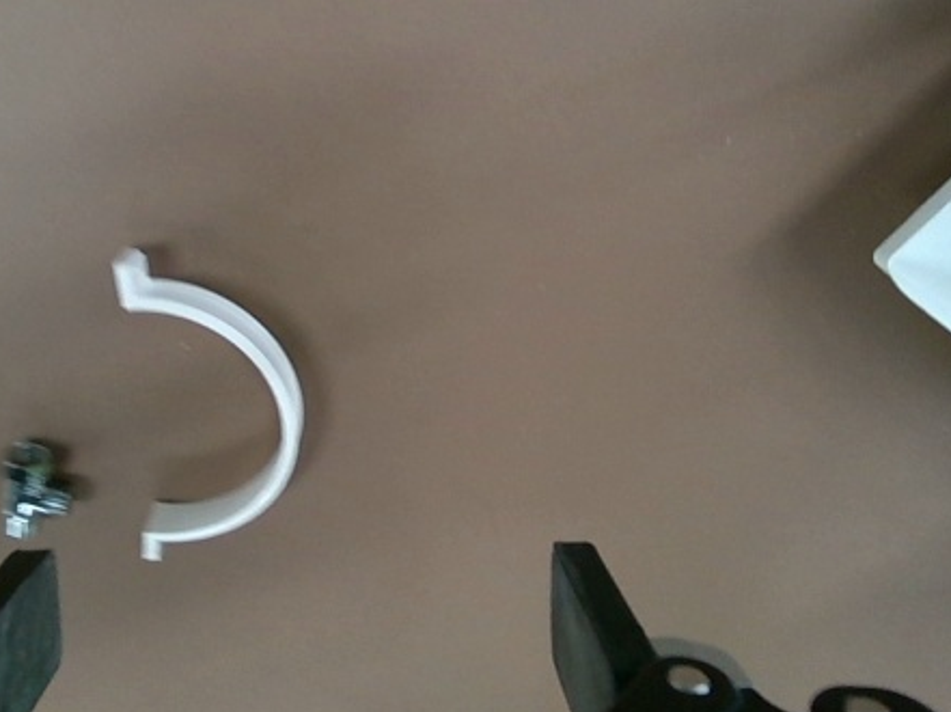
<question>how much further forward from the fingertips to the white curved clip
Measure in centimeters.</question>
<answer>about 32.9 cm</answer>
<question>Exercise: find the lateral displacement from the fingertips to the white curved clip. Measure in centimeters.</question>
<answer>10.3 cm left</answer>
